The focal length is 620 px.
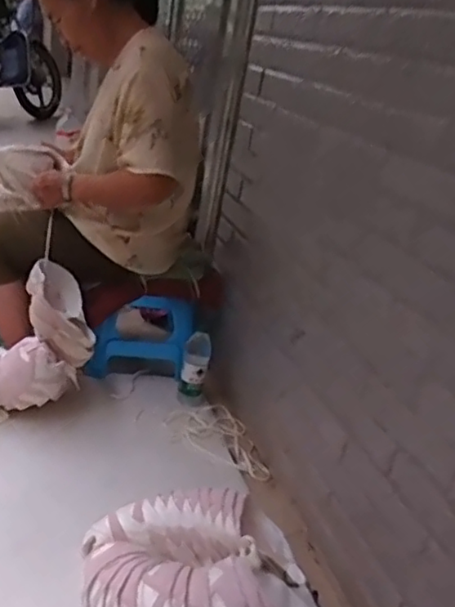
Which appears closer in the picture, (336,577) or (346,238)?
(336,577)

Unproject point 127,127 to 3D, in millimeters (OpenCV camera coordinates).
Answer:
(-219, -376, 1371)

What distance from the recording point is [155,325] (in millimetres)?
2101

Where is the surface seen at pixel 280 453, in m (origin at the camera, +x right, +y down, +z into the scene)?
(0.120, 0.342, 1.403)

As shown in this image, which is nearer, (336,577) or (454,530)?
(454,530)

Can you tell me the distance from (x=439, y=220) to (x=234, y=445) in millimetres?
771

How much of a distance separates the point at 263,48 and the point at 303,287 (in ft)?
2.13

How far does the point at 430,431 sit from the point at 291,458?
488 millimetres

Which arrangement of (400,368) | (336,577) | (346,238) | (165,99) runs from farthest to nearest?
1. (165,99)
2. (346,238)
3. (336,577)
4. (400,368)

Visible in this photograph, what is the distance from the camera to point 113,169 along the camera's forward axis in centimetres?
146.8

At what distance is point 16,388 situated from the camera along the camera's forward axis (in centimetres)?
135.3

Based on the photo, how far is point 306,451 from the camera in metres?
1.29

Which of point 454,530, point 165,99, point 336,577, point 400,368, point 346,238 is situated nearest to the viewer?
point 454,530

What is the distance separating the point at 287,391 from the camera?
53.45 inches

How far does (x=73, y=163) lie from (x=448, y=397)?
3.434ft

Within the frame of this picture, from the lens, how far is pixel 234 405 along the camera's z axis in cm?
161.2

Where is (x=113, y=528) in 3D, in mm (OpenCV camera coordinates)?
(-189, 375, 1001)

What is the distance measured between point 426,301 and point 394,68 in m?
0.40

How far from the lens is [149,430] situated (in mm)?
1519

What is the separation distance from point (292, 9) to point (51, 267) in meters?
0.79

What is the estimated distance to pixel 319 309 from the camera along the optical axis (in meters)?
1.25

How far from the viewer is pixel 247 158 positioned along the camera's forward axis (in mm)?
1704
